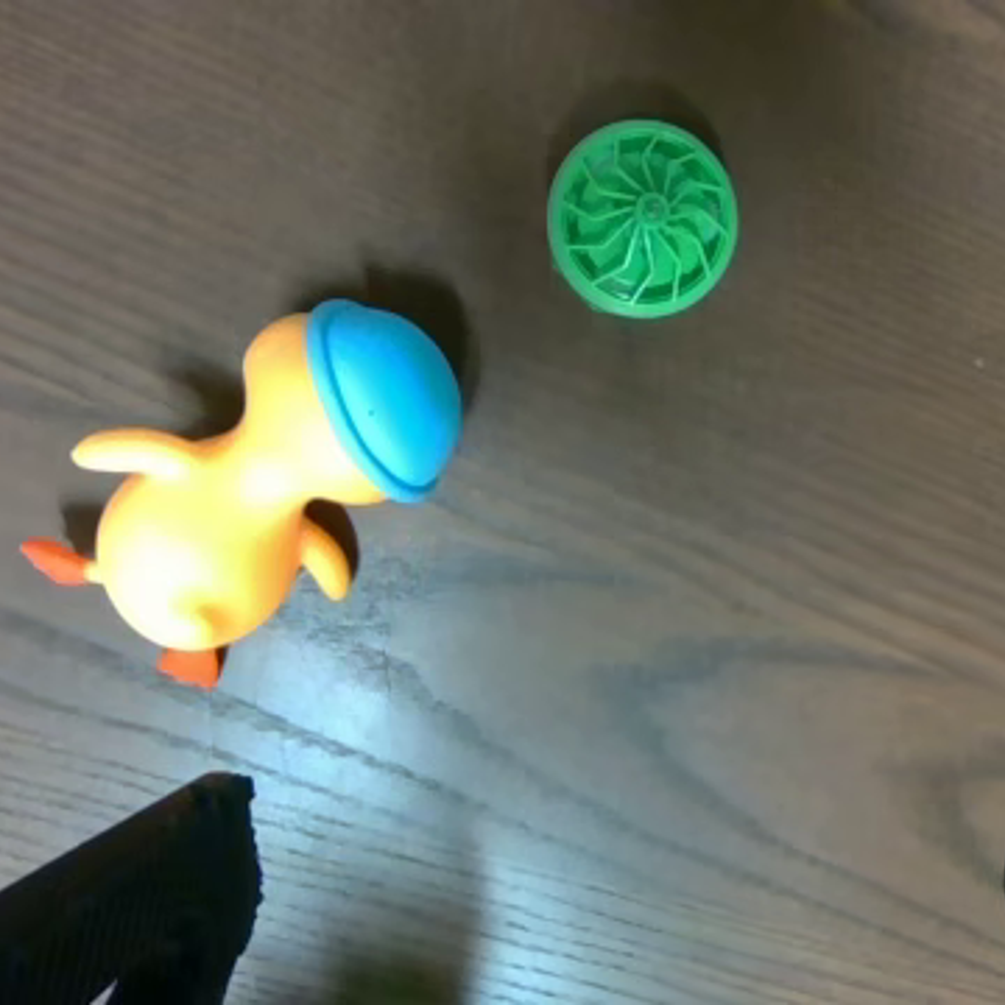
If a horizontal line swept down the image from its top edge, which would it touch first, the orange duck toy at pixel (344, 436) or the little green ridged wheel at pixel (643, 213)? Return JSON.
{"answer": "the little green ridged wheel"}
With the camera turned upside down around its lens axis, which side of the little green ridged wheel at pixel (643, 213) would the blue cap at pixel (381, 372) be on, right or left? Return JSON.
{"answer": "right"}
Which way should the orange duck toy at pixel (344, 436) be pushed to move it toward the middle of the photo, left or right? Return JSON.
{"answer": "right"}
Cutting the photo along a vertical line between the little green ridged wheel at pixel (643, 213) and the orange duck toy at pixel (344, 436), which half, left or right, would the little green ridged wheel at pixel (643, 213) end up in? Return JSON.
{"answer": "right"}
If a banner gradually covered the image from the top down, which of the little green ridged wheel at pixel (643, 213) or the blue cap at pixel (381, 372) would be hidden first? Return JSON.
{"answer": "the little green ridged wheel"}
